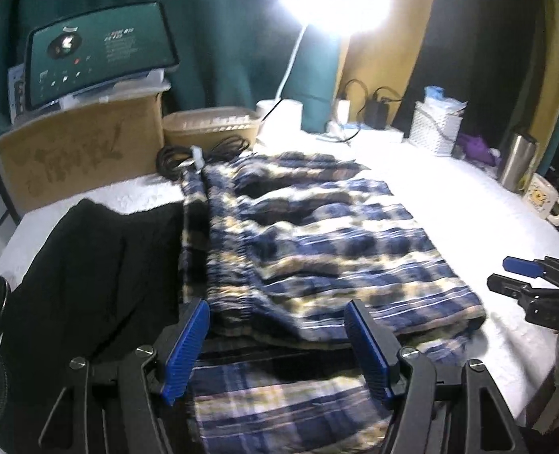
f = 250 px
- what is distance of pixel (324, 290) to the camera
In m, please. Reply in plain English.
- Pixel (324, 290) sits 0.160 metres from the camera.
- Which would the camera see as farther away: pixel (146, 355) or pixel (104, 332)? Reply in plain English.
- Of pixel (146, 355) and pixel (104, 332), the more remote from the camera is pixel (104, 332).
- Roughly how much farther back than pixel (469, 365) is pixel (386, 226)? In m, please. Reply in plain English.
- Relative to the camera, pixel (386, 226) is deeper than pixel (469, 365) by 0.176 metres.
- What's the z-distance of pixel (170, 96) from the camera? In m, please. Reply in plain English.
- Pixel (170, 96) appears at a camera distance of 0.398 metres.
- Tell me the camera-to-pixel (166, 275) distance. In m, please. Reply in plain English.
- Pixel (166, 275) appears at a camera distance of 0.180 metres.
